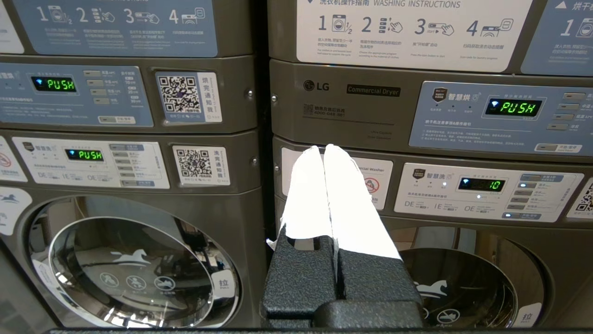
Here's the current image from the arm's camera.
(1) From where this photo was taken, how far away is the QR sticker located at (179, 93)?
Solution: 0.498 m
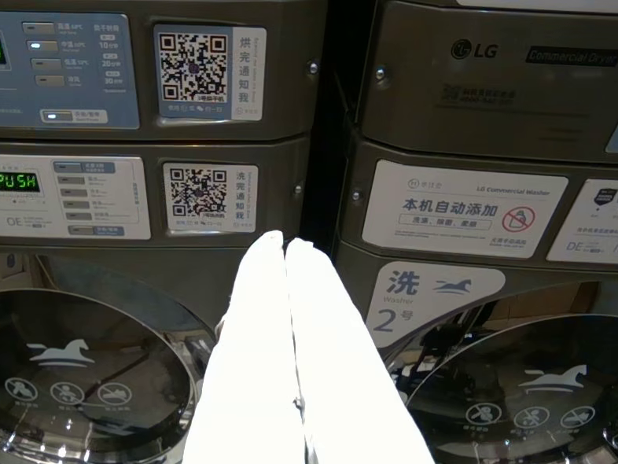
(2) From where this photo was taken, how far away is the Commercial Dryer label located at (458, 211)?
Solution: 0.558 m
